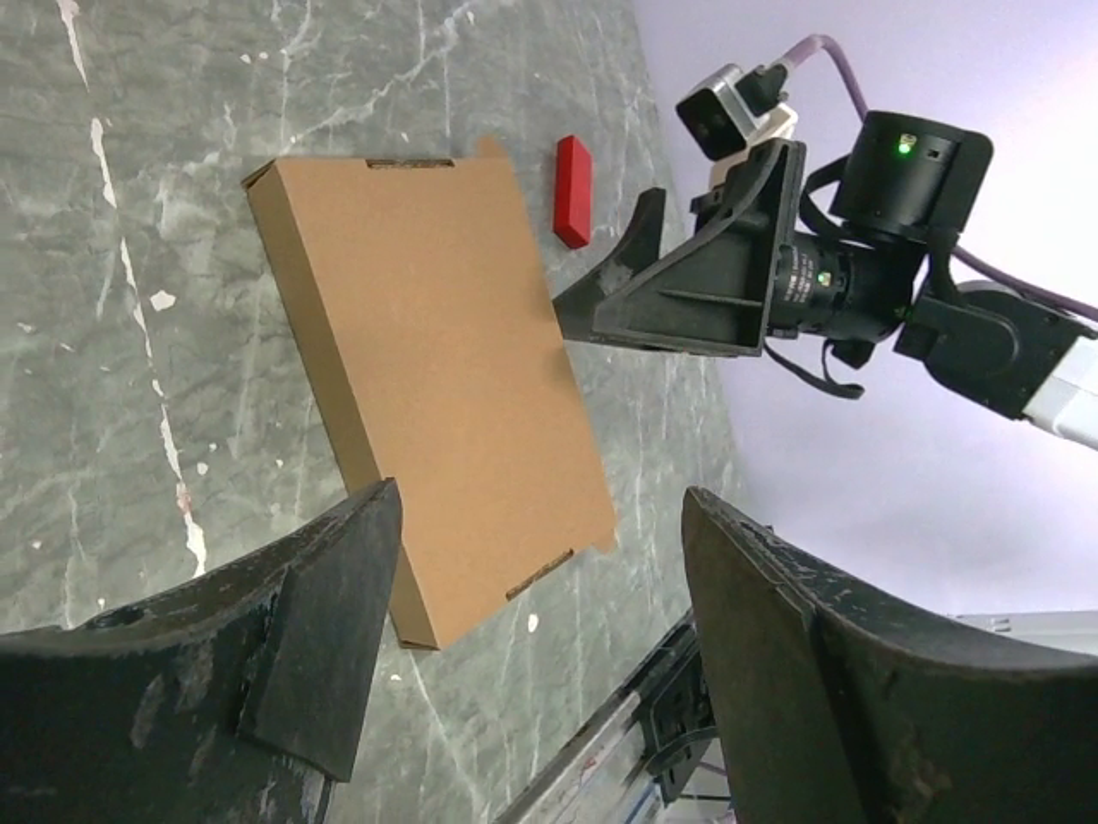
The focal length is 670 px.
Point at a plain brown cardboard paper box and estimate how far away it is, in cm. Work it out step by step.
Location: (405, 265)
Endpoints: (374, 162), (517, 592)
Span in the image = √((517 - 374)² + (592 - 162)²) = 453 px
Real span ≈ 20.4 cm
Depth = focal length × real span / span in the image = 670 × 20.4 / 453 = 30.2 cm
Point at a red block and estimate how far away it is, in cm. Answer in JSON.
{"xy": [573, 158], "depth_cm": 49.6}
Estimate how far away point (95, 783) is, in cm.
5.7
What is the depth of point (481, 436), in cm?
31.5
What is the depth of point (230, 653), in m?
0.076
